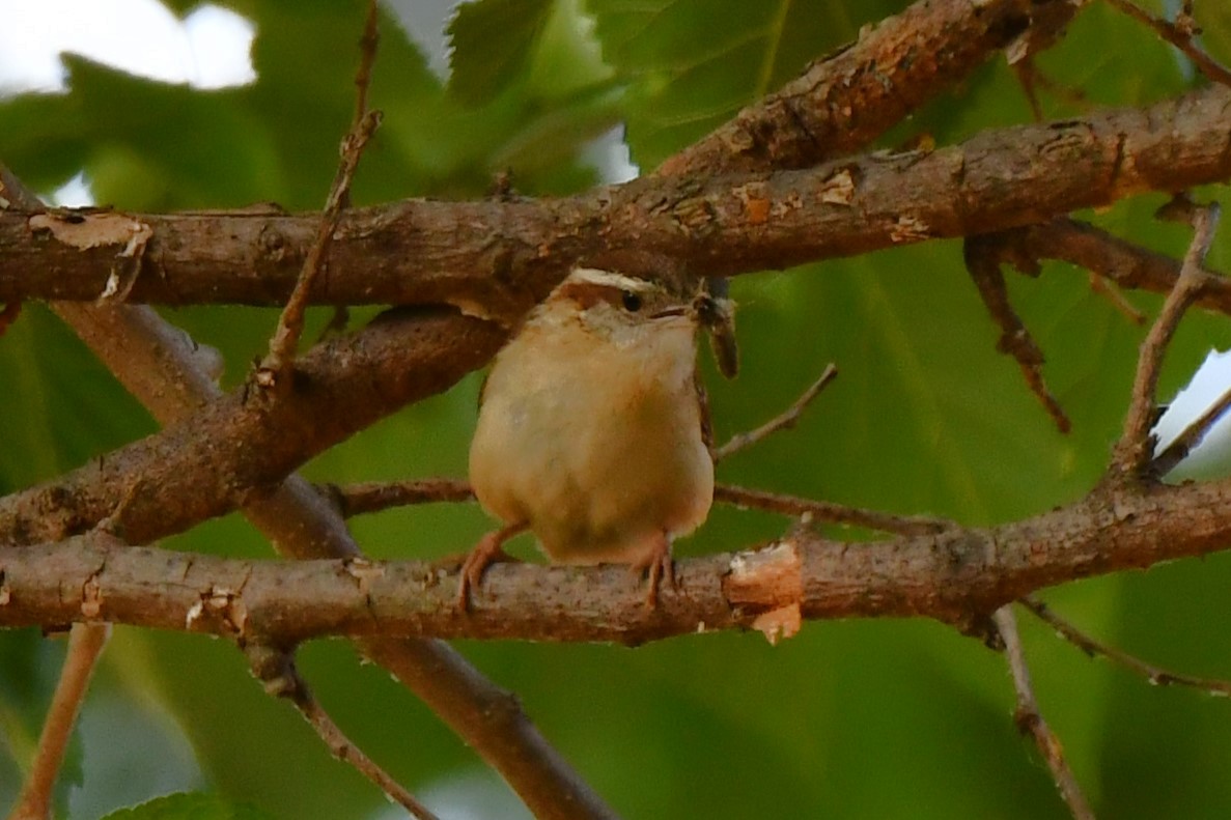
Query: Report the longest visible dimension of the insect in beak.
Result: 3 cm
Query: How wide do my fingers need to spread to hold the bird?
Result: 6 cm
Query: From where this photo was taken, how far away is the insect in beak?
Result: 52 cm
Query: Please give distance of the insect in beak at x=719, y=326 from the bird at x=600, y=421.
Result: 4 cm
